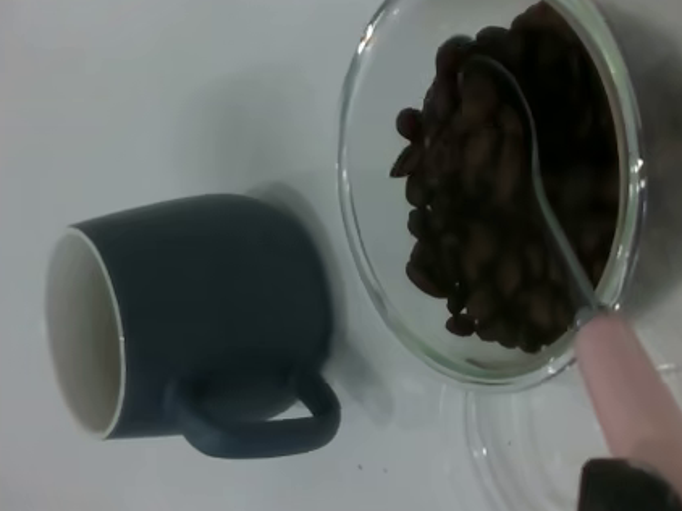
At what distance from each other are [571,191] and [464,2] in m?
0.05

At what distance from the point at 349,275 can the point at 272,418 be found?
0.07 m

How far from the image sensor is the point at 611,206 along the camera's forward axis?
19.5 cm

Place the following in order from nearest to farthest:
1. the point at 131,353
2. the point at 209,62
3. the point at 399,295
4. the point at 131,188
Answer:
the point at 399,295
the point at 131,353
the point at 209,62
the point at 131,188

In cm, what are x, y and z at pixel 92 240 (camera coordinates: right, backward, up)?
(-8.7, -34.3, 0.5)

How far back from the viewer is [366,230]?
24.2cm

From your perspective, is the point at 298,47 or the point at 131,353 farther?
the point at 298,47

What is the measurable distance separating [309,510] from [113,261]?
14.7cm

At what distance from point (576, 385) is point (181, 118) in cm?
25.1

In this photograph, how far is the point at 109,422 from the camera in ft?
1.18

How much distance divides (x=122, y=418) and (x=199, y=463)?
6.45 inches

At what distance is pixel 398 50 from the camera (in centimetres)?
23.3

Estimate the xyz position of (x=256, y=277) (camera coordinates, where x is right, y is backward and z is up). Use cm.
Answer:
(-3.1, -36.0, -0.8)

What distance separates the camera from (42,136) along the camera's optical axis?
62.2cm

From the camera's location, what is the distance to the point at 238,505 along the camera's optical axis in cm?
46.7

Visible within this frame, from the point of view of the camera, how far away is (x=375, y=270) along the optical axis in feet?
0.79

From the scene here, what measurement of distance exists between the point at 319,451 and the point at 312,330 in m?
0.06

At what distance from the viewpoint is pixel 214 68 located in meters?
0.44

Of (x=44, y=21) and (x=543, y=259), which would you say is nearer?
(x=543, y=259)

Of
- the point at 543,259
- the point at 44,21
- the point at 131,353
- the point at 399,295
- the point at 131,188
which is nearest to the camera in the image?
the point at 543,259

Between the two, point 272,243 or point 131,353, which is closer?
point 131,353

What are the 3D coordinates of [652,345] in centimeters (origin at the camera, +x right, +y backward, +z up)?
(8.2, -26.6, -2.4)

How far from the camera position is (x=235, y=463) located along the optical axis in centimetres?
46.3
